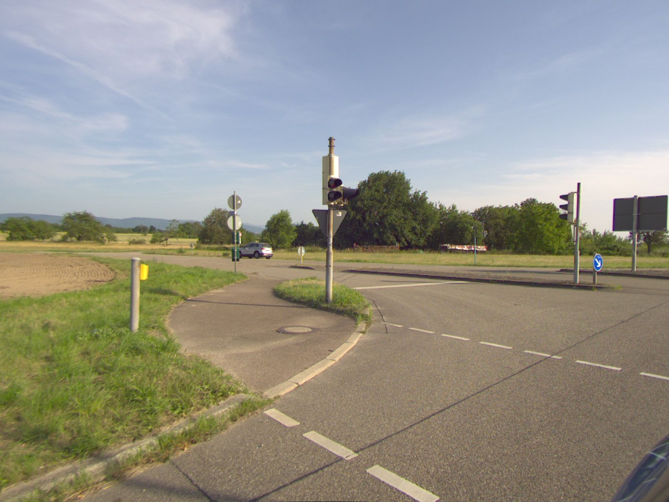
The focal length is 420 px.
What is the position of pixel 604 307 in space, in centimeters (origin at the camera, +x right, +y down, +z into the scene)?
(641, 129, 997)

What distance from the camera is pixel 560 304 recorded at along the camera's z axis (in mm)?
10620

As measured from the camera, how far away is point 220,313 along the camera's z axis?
8.51m

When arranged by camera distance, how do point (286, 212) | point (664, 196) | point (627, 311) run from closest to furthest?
point (627, 311) < point (664, 196) < point (286, 212)

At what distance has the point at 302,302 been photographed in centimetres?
1025

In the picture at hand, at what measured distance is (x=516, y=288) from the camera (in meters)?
14.4

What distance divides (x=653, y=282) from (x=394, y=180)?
212ft

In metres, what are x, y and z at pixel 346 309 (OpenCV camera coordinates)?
(0.26, 1.19, 8.85)

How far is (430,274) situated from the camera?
1975 centimetres

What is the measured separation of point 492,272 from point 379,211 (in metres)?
57.4

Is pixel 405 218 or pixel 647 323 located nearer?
pixel 647 323

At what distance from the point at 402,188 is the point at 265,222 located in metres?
27.0

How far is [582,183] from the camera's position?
15830 millimetres

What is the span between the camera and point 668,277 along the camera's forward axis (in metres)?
19.2

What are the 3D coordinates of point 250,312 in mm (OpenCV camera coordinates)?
(-1765, 1247, 8724)

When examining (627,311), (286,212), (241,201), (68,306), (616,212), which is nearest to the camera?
(68,306)

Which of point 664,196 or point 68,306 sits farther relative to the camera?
point 664,196

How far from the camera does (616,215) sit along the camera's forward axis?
23143 millimetres

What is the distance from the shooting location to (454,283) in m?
16.0

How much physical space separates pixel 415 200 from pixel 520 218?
18536mm

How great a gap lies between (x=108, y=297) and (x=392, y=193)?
233 feet

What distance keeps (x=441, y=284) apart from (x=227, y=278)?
7.97 metres

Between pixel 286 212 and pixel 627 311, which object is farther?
pixel 286 212
